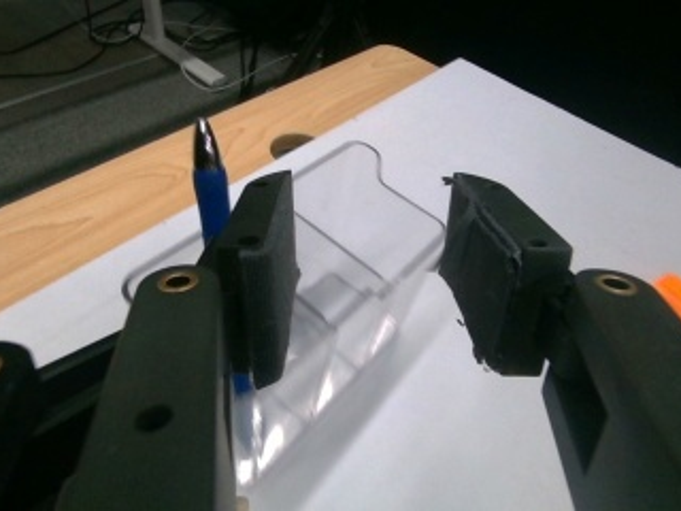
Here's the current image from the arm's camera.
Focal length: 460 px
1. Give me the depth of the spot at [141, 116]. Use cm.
142.5 cm
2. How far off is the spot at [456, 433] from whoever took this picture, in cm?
23.9 cm
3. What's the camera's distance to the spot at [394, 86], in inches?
20.0 in
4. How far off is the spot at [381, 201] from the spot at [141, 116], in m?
1.415 m
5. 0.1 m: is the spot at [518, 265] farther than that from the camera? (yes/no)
no
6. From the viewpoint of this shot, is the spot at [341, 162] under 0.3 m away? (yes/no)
yes
